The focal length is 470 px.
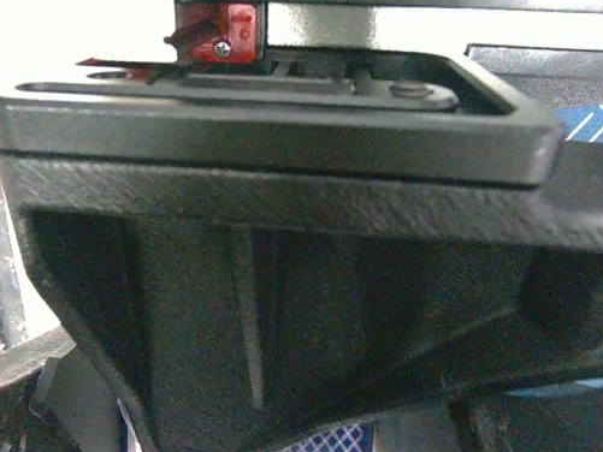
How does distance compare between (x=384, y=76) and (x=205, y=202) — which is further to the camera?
(x=384, y=76)

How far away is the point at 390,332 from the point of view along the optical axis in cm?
6.6

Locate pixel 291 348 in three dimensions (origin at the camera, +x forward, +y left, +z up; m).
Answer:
(0.070, 0.002, -0.018)

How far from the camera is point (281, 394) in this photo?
0.076 meters

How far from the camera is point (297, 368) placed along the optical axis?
72 millimetres

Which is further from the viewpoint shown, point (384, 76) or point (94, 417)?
point (94, 417)

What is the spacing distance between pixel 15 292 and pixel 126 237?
236 millimetres

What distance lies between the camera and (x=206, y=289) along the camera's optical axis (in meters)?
0.064

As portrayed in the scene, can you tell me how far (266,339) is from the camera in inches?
2.58

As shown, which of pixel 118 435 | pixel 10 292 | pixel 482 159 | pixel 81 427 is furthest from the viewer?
pixel 10 292

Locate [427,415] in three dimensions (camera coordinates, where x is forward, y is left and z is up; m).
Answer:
(0.078, -0.021, -0.031)

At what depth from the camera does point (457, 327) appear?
6.4 centimetres

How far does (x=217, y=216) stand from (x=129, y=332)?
0.035 m

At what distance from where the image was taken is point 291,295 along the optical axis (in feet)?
0.208

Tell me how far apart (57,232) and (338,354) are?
0.138ft

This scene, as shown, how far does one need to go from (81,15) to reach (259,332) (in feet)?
0.737

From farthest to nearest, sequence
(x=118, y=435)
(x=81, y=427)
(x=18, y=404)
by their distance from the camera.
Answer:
1. (x=118, y=435)
2. (x=81, y=427)
3. (x=18, y=404)

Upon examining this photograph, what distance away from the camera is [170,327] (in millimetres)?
69

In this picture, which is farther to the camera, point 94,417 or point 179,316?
point 94,417

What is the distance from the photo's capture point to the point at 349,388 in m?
0.074

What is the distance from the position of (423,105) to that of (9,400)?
0.067 meters

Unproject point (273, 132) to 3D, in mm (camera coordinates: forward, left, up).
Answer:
(38, 2, 7)

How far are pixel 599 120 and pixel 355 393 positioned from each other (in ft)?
0.801
